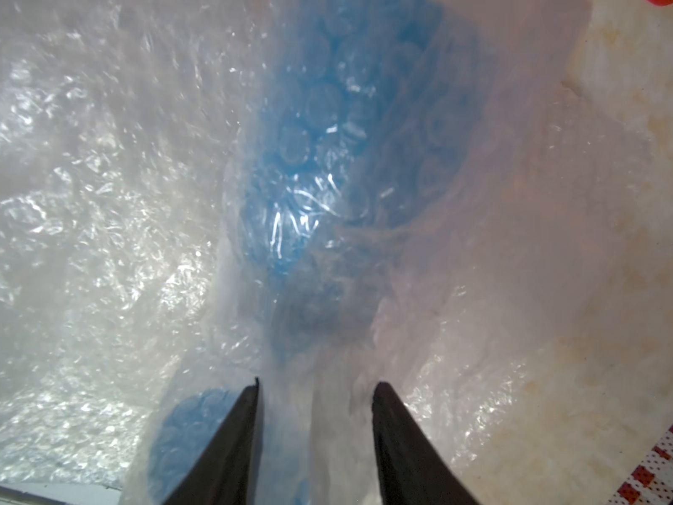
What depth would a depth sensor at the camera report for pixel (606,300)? 299 mm
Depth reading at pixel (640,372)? 348 mm
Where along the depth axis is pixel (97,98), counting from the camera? 125 mm
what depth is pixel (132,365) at 162 mm
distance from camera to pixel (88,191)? 132 mm
